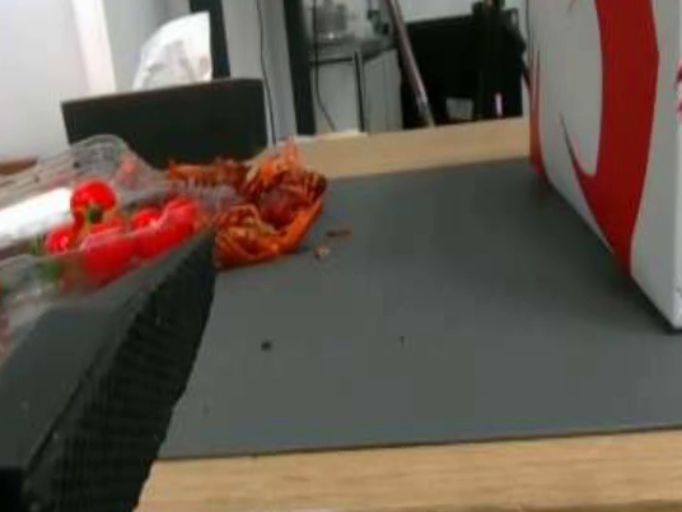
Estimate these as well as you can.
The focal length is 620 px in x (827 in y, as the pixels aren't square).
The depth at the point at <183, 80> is 0.83 m.
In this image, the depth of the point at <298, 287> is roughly 0.37 m.
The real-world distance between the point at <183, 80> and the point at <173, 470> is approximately 0.66 m.
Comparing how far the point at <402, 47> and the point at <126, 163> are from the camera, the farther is the point at <402, 47>.
